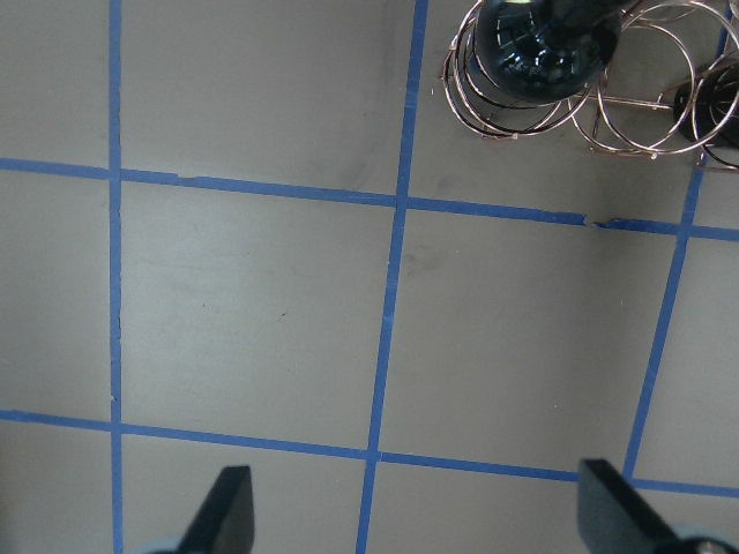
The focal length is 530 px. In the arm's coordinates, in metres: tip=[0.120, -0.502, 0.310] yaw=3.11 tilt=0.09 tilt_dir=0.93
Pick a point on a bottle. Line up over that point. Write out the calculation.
Bottle: pixel (539, 49)
Going straight down, the gripper lands at: (404, 285)
Error right in the picture ≈ 0.064 m
Error up in the picture ≈ 0.148 m
Picture right, in the arm's axes = (cos(yaw), sin(yaw)) = (cos(3.11), sin(3.11)) = (-1.000, 0.032)
Picture up, in the arm's axes = (-sin(yaw), cos(yaw)) = (-0.032, -1.000)
Move = error right * picture right + error up * picture up = 0.064 * (-1.000, 0.032) + 0.148 * (-0.032, -1.000) = (-0.069, -0.146) m
New position = tip + move = (0.120, -0.502) + (-0.069, -0.146) = (0.051, -0.648) m
Length of the move = sqrt((-0.069)^2 + (-0.146)^2) = 0.161 m
Lined up before moving (within 0.02 m)? 0.161 >= 0.02, so no
